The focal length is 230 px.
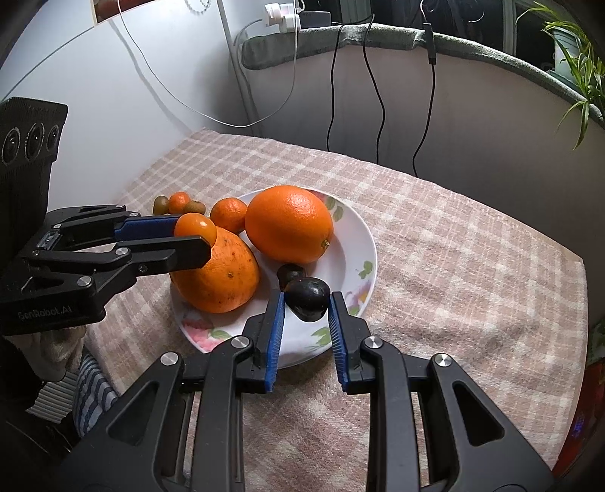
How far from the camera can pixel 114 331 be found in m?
0.185

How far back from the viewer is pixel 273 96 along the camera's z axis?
0.492m

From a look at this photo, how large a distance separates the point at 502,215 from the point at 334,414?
0.949ft

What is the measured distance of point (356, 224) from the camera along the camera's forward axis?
0.653ft

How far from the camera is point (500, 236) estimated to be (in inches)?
7.71

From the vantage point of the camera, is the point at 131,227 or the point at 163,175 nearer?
the point at 131,227

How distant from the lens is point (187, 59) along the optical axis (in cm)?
37.8

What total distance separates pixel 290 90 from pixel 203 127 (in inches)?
9.26

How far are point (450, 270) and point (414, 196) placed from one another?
0.344 feet

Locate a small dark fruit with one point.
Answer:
[307, 299]

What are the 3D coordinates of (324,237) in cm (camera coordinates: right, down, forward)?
(1.6, -0.1, 17.9)

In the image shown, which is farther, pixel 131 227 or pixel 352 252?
pixel 352 252

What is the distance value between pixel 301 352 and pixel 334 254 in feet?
0.305

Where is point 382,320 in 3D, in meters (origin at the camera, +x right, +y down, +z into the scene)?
(0.063, 0.065, 0.170)

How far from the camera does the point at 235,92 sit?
0.532 metres

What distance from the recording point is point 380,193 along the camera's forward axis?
265mm

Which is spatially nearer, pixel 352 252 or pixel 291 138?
pixel 352 252

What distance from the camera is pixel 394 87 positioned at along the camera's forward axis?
0.309m
